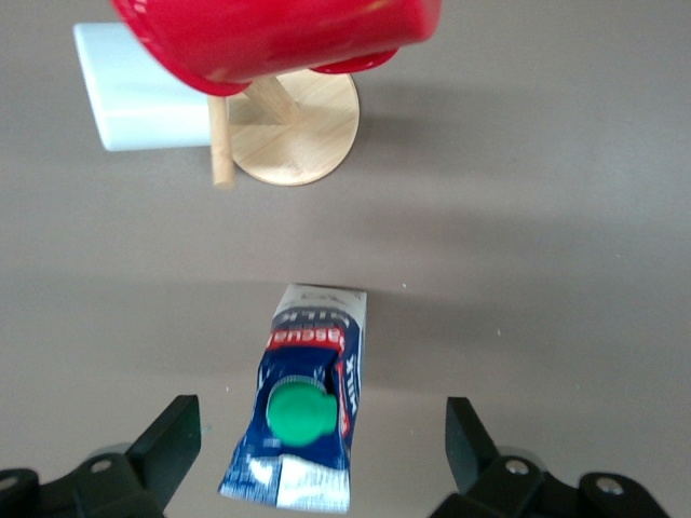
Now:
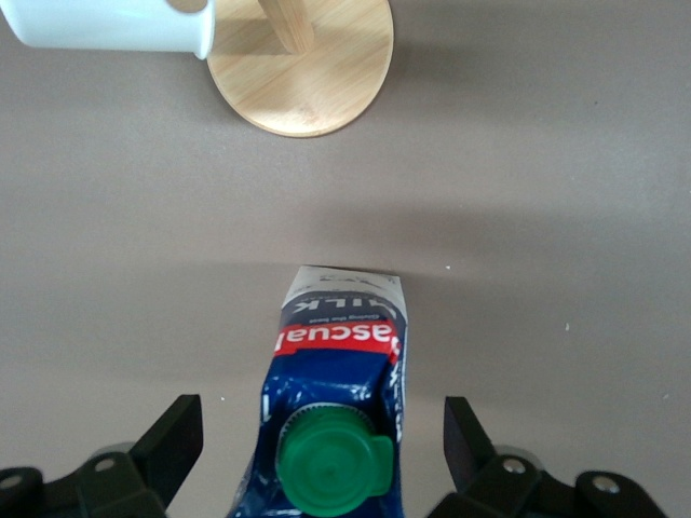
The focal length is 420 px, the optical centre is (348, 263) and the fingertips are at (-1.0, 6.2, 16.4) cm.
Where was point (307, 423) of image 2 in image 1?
[286, 387]
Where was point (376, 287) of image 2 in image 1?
[341, 303]
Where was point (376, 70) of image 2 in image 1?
[346, 136]
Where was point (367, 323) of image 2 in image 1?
[325, 329]
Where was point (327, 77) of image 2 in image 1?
[309, 141]
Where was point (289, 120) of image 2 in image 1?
[280, 173]
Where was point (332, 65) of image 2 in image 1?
[312, 132]
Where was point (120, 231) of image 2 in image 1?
[147, 256]
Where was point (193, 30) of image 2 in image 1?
[207, 132]
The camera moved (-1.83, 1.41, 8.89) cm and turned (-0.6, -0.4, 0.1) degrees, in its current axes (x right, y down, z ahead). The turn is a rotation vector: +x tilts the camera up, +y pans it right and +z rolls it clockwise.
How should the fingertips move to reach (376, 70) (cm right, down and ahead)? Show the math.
Same point in image 1: (346, 136)
Lens distortion: small
With the camera's turn undone = (346, 136) rotated by (0.6, 0.4, -0.1) degrees = (349, 131)
Parallax in y = 131 − 70 = 61 px
Pixels from centre = 131 − 263 = -132 px
Depth = (focal length × move down − pixels from centre × move ahead) / parallax = (420 × 1.41 − (-132) × 8.89) / 61 = (592.2 − (-1173.48)) / 61 = 1765.68 / 61 = 28.9 cm
Right of the camera = (x − centre x) × depth / focal length = (376 − 348) × 28.9 / 420 = 1.9 cm
Down from the camera = (y − centre y) × depth / focal length = (70 − 263) × 28.9 / 420 = -13.3 cm
Offset = (right, down, depth) − fingertips = (1.9, -13.3, 28.9) − (-1.0, 6.2, 16.4) = (2.9, -19.5, 12.5) cm
If I closed now, would that point be between the fingertips? no
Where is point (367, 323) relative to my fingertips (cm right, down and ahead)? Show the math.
Same point in image 1: (325, 329)
Lens distortion: small
With the camera's turn undone = (325, 329) rotated by (0.6, 0.4, -0.1) degrees = (328, 325)
Parallax in x = 328 − 367 = -39 px
Pixels from centre = 328 − 348 = -20 px
Depth = (focal length × move right − pixels from centre × move ahead) / parallax = (420 × (-1.83) − (-20) × 8.89) / (-39) = (-768.6 − (-177.8)) / (-39) = -590.8 / (-39) = 15.1 cm
Right of the camera = (x − centre x) × depth / focal length = (367 − 348) × 15.1 / 420 = 0.7 cm
Down from the camera = (y − centre y) × depth / focal length = (323 − 263) × 15.1 / 420 = 2.2 cm
Offset = (right, down, depth) − fingertips = (0.7, 2.2, 15.1) − (-1.0, 6.2, 16.4) = (1.7, -4.0, -1.3) cm
If I closed now, would that point be between the fingertips? no
